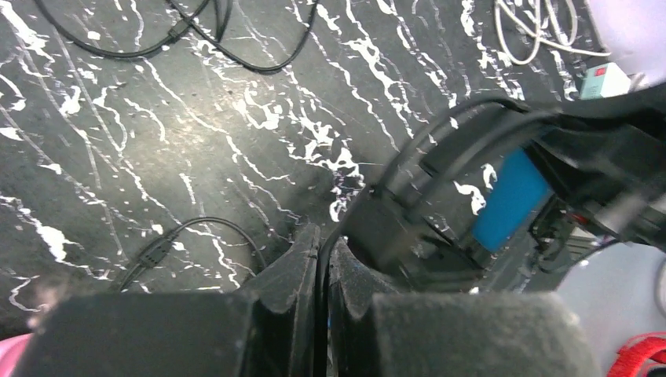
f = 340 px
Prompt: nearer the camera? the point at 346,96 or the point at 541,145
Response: point at 541,145

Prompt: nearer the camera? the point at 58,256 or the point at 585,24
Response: point at 58,256

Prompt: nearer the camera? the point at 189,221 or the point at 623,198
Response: point at 623,198

